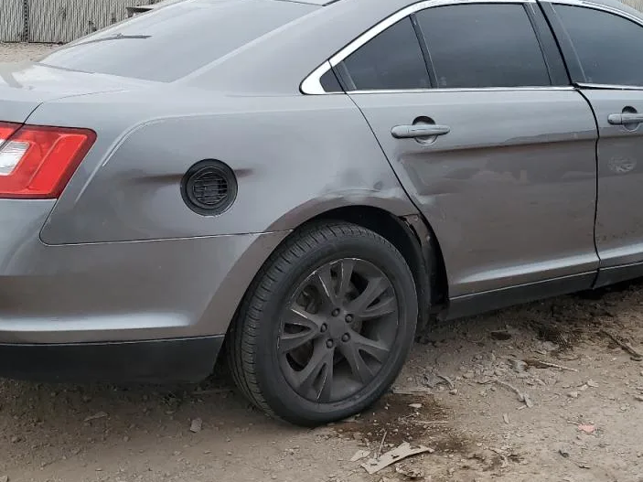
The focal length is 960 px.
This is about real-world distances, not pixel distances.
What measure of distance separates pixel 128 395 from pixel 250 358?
0.80 m

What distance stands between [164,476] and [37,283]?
0.78 metres

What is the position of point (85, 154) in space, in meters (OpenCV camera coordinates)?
(-0.69, -0.25, 2.82)

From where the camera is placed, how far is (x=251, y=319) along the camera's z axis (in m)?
3.10

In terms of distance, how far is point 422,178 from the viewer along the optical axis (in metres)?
3.43

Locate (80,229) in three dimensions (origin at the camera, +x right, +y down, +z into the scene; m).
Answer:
(-0.69, -0.04, 2.81)

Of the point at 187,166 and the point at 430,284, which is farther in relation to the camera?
the point at 430,284

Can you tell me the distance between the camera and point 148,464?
3212 millimetres

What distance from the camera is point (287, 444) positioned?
3.30m

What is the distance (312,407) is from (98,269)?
91cm

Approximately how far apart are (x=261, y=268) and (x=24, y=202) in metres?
0.75

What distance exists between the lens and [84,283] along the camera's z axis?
9.34ft

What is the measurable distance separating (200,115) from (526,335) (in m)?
2.08

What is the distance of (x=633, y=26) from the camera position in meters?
4.37

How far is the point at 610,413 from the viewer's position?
3.59 metres

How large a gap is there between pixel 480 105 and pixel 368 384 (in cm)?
113

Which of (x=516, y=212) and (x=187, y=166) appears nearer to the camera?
(x=187, y=166)

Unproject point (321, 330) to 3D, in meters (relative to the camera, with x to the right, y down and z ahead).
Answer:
(0.00, 0.30, 3.27)

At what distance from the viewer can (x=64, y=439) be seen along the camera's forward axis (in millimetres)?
3376

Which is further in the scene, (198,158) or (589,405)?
(589,405)

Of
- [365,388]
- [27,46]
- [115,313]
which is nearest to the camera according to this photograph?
[115,313]

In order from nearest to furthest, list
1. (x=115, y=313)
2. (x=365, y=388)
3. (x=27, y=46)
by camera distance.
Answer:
(x=115, y=313)
(x=365, y=388)
(x=27, y=46)

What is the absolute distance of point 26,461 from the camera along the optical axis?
3.23 m
